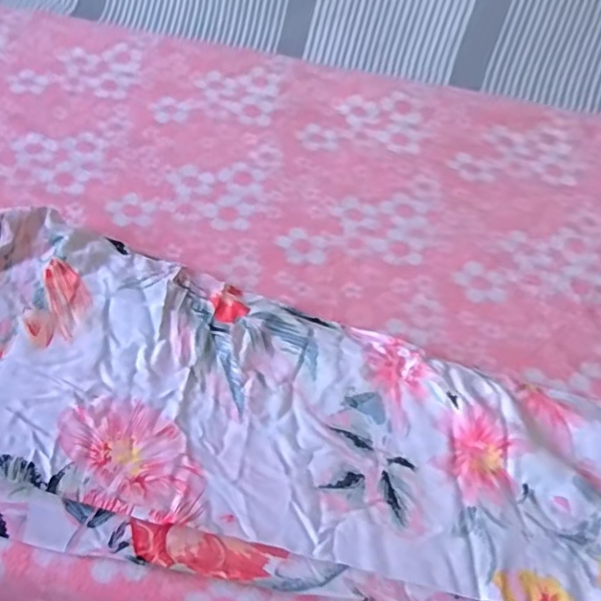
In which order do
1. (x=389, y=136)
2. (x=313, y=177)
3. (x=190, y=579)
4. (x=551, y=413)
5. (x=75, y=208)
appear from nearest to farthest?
(x=190, y=579)
(x=551, y=413)
(x=75, y=208)
(x=313, y=177)
(x=389, y=136)

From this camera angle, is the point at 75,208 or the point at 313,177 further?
the point at 313,177

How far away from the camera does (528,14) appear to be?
4.554 feet

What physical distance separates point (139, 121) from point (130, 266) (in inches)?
8.66

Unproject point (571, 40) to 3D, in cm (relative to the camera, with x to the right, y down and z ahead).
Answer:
(46.6, -45.5, 139.6)

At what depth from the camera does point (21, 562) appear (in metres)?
0.28

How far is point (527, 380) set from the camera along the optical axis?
1.595ft

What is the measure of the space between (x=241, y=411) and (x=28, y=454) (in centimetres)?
14.2

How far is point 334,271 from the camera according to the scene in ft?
1.71

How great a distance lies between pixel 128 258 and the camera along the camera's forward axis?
1.483 ft

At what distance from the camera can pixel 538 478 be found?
1.354 feet

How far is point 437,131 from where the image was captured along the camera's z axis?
0.69m

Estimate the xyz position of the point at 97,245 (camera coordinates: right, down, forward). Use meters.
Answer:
(-0.156, -0.043, 0.447)

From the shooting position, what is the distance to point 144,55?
684mm

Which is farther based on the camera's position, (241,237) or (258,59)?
(258,59)

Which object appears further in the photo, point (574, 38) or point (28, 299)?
point (574, 38)

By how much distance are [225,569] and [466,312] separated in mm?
301

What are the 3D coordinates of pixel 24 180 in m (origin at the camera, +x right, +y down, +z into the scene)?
(-0.242, -0.106, 0.507)

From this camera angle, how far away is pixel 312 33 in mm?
1370

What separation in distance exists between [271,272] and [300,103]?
0.814 ft

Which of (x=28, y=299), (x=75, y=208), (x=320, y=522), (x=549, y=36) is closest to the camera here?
(x=320, y=522)

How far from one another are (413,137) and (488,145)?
7.5cm

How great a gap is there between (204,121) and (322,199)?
0.490 feet
